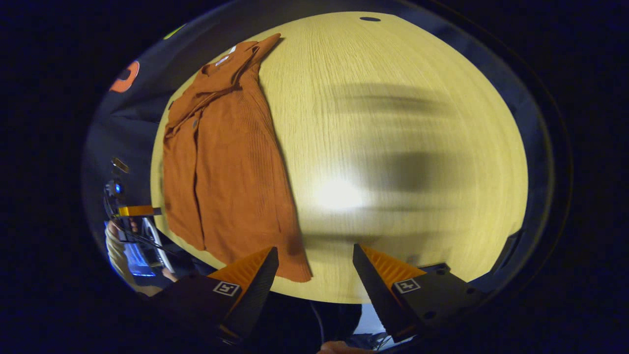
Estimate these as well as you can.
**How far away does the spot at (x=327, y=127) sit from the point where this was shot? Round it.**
17 cm

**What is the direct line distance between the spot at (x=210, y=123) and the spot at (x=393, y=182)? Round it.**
32 cm

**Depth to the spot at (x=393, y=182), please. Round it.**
14 cm

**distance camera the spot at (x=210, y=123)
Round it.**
23 cm

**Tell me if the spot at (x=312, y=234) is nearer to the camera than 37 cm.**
yes

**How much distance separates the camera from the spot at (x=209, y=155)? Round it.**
23 cm

